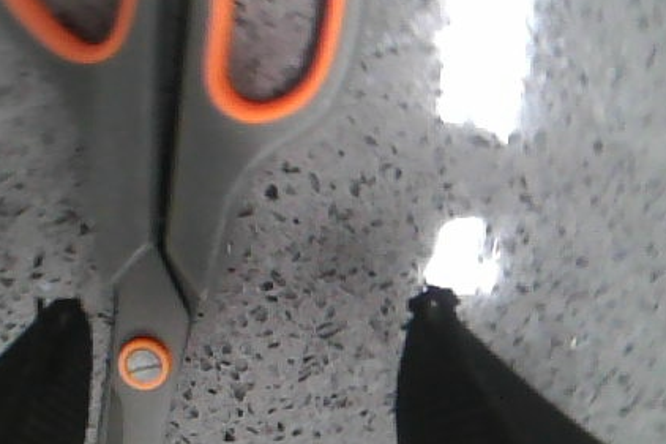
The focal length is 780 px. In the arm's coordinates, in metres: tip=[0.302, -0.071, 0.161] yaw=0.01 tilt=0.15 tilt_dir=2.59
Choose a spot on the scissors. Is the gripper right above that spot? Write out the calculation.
Scissors: pixel (169, 184)
Where the gripper would land: (273, 233)
Error right in the picture ≈ -0.021 m
Error up in the picture ≈ 0.012 m
Picture right, in the arm's axes = (cos(yaw), sin(yaw)) = (cos(0.01), sin(0.01)) = (1.000, 0.010)
Picture up, in the arm's axes = (-sin(yaw), cos(yaw)) = (-0.010, 1.000)
Move = error right × picture right + error up × picture up = -0.021 × (1.000, 0.010) + 0.012 × (-0.010, 1.000) = (-0.021, 0.012) m
Goal = tip + move = (0.302, -0.071) + (-0.021, 0.012) = (0.281, -0.059) m
Distance to move = √((-0.021)² + 0.012²) = 0.024 m
Lined up (within 0.02 m)? 0.024 ≥ 0.02, so no
